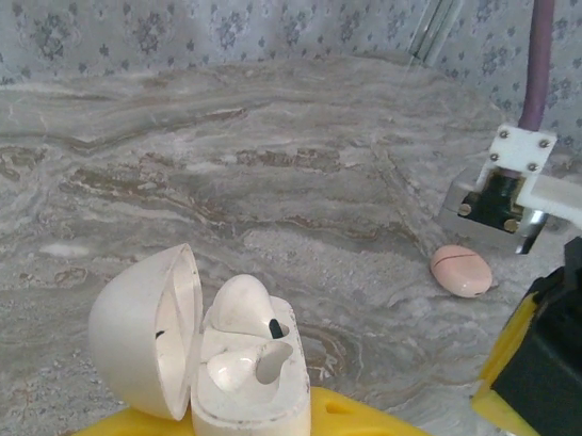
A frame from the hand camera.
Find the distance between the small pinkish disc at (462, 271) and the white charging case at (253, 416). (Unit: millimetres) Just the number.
328
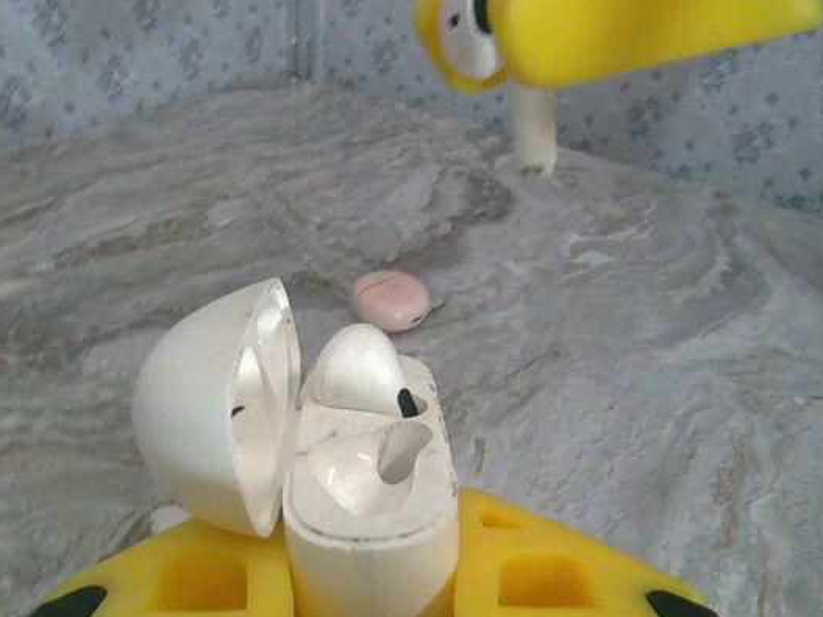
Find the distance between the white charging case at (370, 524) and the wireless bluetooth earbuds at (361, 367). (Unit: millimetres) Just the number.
25
